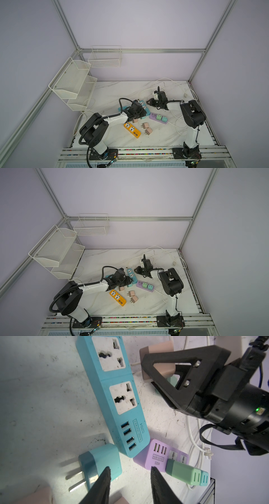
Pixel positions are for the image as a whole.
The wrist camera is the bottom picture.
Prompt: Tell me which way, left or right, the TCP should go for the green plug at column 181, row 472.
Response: Right, no doubt.

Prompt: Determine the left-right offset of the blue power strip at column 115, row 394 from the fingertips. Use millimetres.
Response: Close to 19 mm to the left.

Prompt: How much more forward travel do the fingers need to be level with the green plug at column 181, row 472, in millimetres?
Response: Estimated 41 mm.

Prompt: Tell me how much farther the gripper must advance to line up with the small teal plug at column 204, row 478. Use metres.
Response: Around 0.051 m forward.

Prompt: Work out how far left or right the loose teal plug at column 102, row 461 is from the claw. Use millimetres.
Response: 35 mm to the left.

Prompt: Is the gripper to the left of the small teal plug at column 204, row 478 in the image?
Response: Yes.

